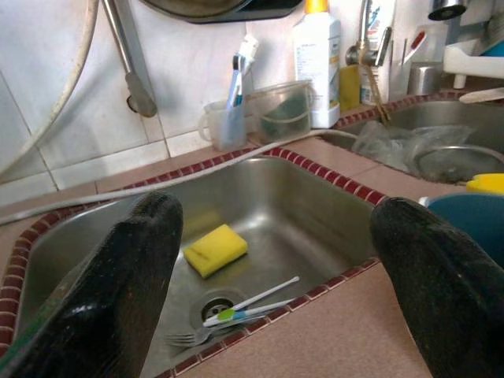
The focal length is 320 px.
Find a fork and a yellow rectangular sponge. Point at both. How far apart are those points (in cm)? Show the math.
Fork: at (185, 339), depth ~ 42.7 cm
Yellow rectangular sponge: at (214, 248), depth ~ 54.4 cm
Difference across the image ~ 10.5 cm
Depth difference = 54.4 - 42.7 = 11.7 cm
Straight-line distance = sqrt(difference across the image**2 + depth difference**2) = sqrt(10.5**2 + 11.7**2) = 15.7 cm
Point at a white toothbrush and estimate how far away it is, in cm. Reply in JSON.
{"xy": [253, 299], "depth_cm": 46.6}
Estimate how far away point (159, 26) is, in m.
0.502
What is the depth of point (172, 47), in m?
0.523
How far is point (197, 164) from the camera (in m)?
0.546
